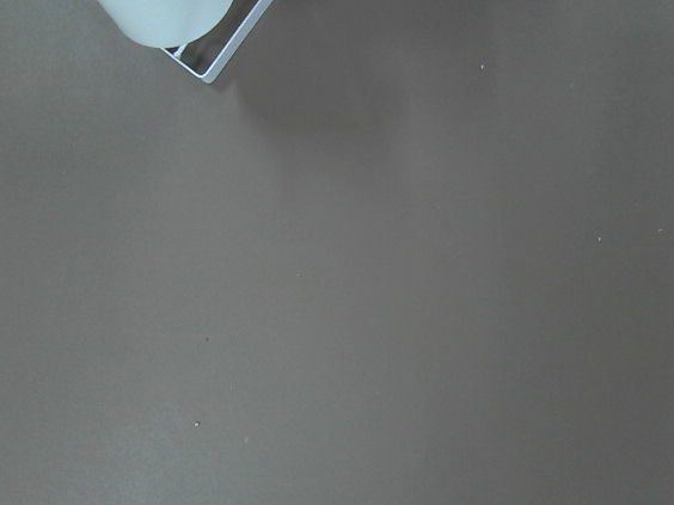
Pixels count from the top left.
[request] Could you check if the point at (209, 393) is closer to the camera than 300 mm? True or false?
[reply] False.
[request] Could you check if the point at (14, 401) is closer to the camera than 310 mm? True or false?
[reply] False.
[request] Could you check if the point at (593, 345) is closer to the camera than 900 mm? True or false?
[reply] True.
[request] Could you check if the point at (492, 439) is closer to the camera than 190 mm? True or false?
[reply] False.
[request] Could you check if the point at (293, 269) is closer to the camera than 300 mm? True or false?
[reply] False.
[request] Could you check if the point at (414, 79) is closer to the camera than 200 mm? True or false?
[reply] False.
